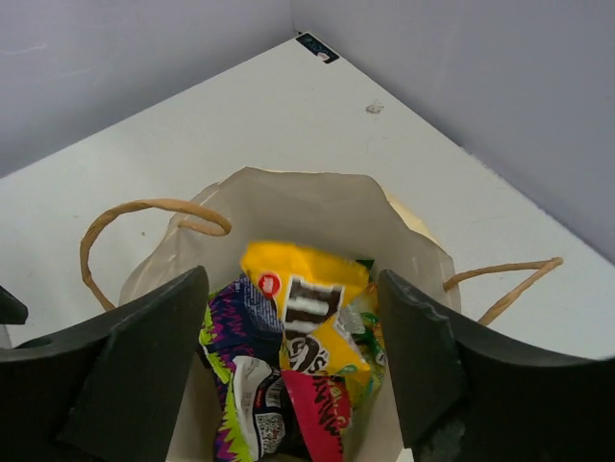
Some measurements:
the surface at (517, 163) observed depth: 55.7 centimeters.
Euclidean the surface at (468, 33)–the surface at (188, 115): 47.4 centimeters.
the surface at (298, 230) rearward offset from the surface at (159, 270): 7.5 centimeters.
